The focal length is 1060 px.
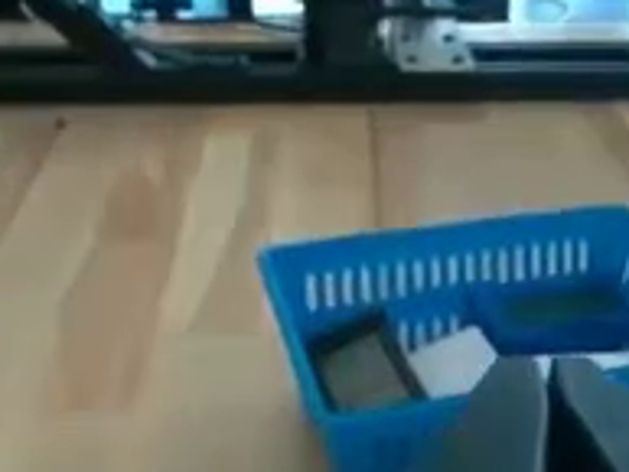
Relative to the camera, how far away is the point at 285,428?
39.7 centimetres

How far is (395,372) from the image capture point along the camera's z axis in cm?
36.3

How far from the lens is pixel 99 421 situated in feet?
1.33

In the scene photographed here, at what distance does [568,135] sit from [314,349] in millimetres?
328

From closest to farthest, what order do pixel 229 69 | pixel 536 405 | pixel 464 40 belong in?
pixel 536 405, pixel 229 69, pixel 464 40

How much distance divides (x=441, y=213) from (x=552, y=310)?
15.5 centimetres

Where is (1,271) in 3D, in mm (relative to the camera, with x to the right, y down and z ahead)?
(-141, 16, 513)

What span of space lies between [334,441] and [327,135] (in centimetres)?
36.4

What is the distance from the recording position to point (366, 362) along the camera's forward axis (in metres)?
0.37

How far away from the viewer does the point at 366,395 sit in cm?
35.8

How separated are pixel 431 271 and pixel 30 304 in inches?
7.23

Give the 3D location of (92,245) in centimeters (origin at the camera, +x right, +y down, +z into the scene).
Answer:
(-10.5, 0.5, 53.4)

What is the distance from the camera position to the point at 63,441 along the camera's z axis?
15.67 inches

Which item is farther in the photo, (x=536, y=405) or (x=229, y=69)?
(x=229, y=69)

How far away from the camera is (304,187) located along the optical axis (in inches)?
23.11

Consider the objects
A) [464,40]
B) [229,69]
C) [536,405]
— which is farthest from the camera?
[464,40]

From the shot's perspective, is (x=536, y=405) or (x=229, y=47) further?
(x=229, y=47)

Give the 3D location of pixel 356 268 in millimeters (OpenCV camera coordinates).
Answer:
(17, 12, 406)

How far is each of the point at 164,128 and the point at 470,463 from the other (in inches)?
23.88

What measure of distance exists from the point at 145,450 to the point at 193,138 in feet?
0.97

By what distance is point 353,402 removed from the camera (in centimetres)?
35.6

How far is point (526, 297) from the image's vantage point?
419mm
